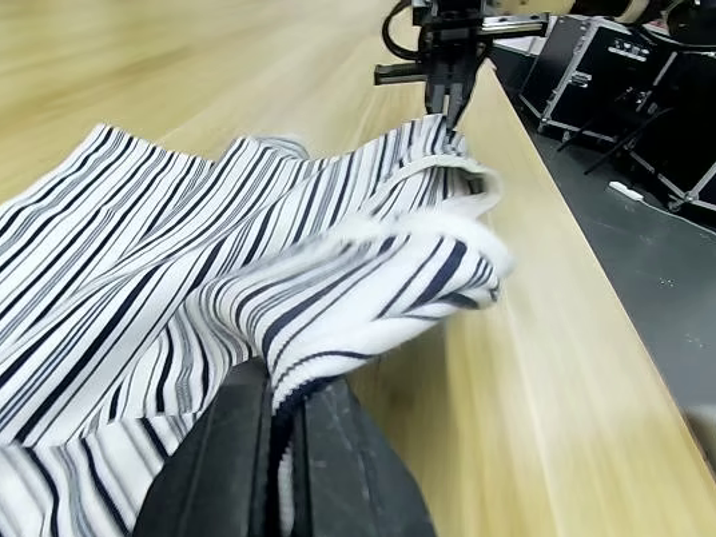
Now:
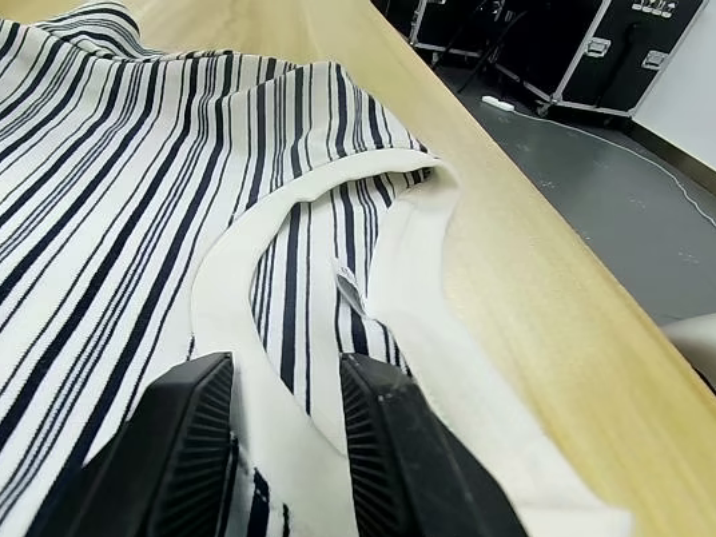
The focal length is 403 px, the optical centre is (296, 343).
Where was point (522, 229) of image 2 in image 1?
[616, 345]
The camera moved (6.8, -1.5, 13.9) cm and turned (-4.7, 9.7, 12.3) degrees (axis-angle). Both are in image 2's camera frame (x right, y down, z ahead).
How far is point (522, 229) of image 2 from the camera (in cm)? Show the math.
Same point in image 1: (616, 345)
Lens distortion: small
Without the rotation = (616, 345) rotated by (4.7, -9.7, -12.3) degrees = (510, 259)
Parallax in y = 259 − 229 = 30 px
Pixels from centre = 259 − 343 = -84 px
Depth = (focal length × move down − pixels from centre × move ahead) ÷ parallax = (403 × (-1.5) − (-84) × 13.9) ÷ 30 = (-604.5 − (-1167.6)) ÷ 30 = 563.1 ÷ 30 = 18.8 cm
